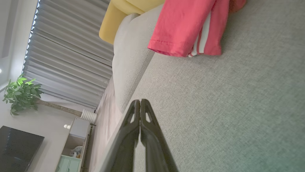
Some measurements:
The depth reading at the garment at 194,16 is 18 cm.
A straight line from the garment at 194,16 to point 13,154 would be 296 cm long.
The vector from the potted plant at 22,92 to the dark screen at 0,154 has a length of 130 cm.
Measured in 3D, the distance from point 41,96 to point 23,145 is 164 cm.
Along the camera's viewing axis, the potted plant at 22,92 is 265 cm out.
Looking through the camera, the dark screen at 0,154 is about 178 cm away.
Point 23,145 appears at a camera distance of 209 cm.
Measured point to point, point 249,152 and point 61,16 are 395 cm apart.
